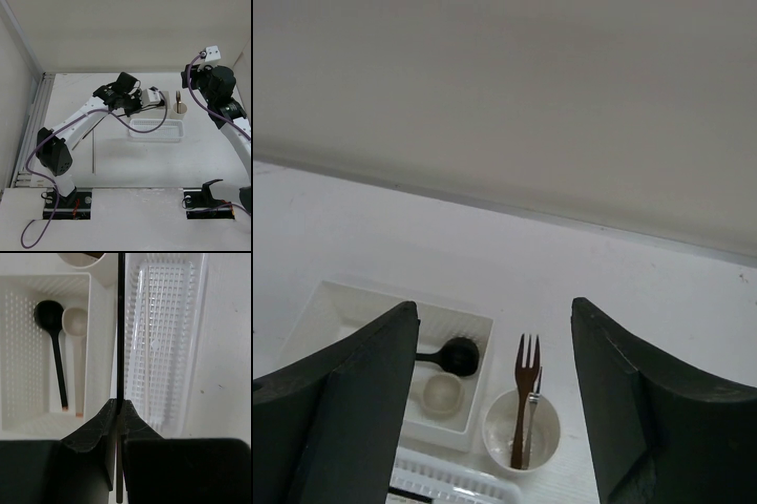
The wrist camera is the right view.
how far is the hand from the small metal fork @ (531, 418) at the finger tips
I'd put it at 307 mm.
